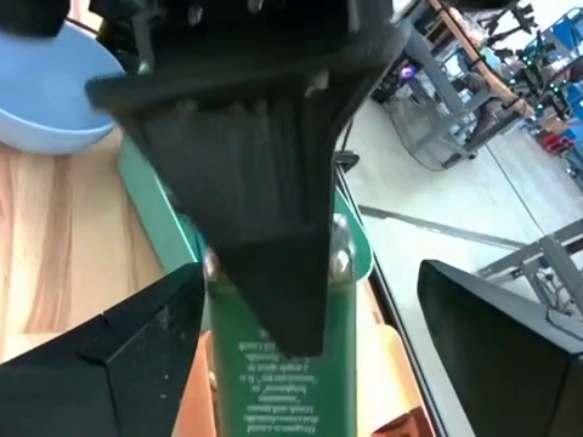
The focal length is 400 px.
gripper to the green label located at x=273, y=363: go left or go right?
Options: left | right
left
